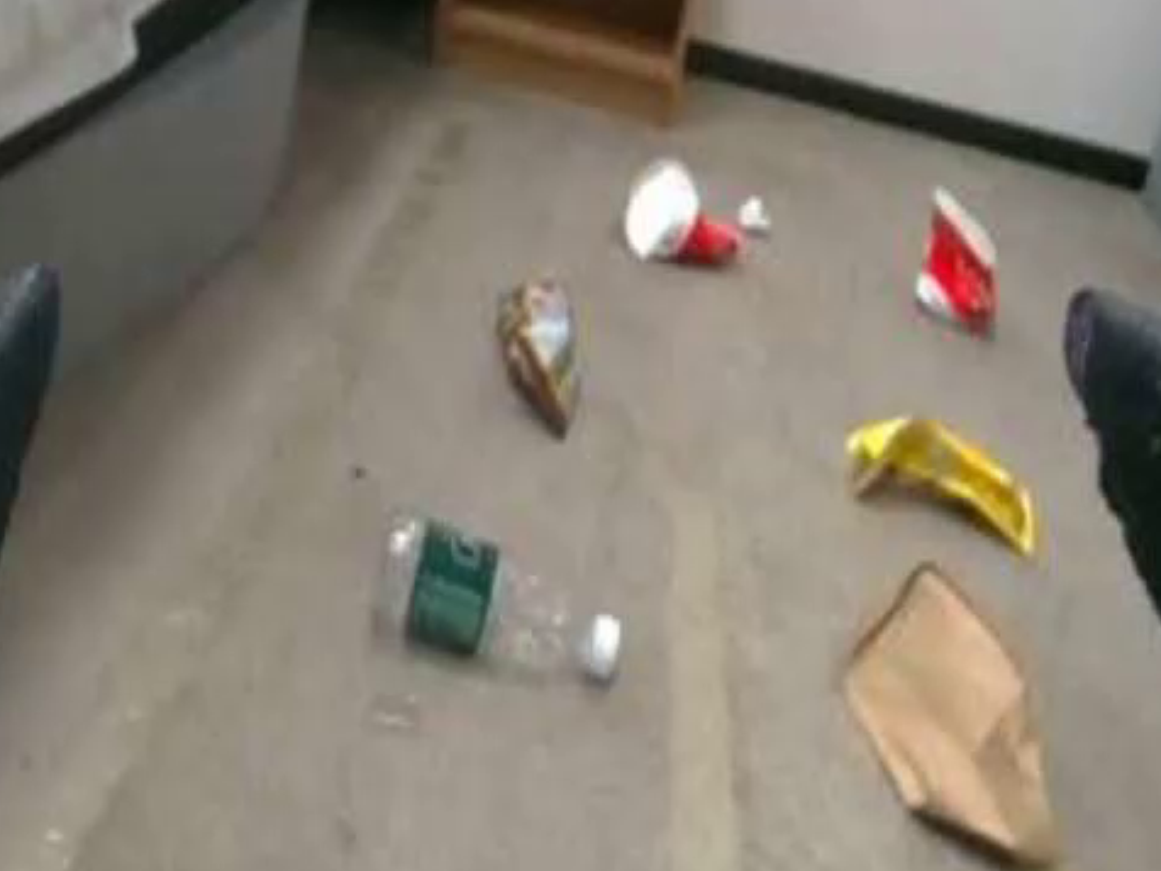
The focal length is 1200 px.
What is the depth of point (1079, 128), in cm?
197.0
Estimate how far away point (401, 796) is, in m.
0.69
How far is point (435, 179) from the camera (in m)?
1.46
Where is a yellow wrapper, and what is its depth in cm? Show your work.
Location: (915, 450)
Endpoints: (847, 439), (1033, 507)
Apparent size = √((1033 - 847)² + (507 - 439)²) = 198 px
Physical size ≈ 17.2 cm
Depth = focal length × physical size / apparent size = 1200 × 17.2 / 198 = 104.2 cm
